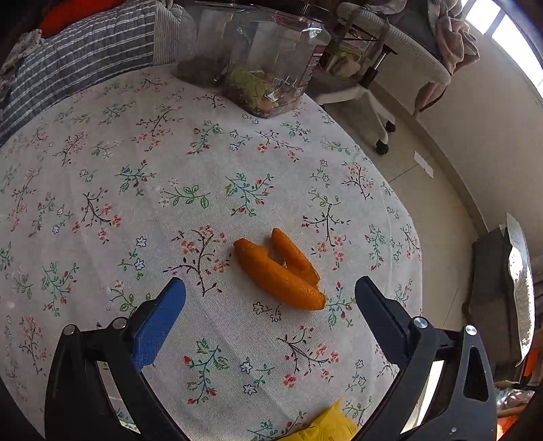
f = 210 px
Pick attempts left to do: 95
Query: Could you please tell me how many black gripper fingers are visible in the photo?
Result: There are two black gripper fingers visible.
Query: I need to know which of the spot at pixel (393, 136) and the spot at pixel (249, 381) is farther from the camera.
Result: the spot at pixel (393, 136)
Query: Estimate the real-world distance between the spot at pixel (194, 353) and the spot at (278, 270). Give it in centimeters.
Result: 8.6 cm
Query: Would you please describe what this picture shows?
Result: A black gripper hovers over a pale cloth with a floral print, on which lie some orange food-like scraps, a clear plastic container and part of a yellow object, with a chair on casters in the background.
Query: Depth reading at the spot at (278, 270) in centimeters?
Result: 14.3 cm
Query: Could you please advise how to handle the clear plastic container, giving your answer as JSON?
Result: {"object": "clear plastic container", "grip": "gentle but steady", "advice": "Keep it level and avoid squeezing the sides so that the contents do not spill."}
Query: Which lies at a shorter distance from the camera: the spot at pixel (194, 353) or the spot at pixel (437, 316)?
Result: the spot at pixel (194, 353)
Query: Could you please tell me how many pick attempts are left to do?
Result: There are 95 pick attempts left to do.
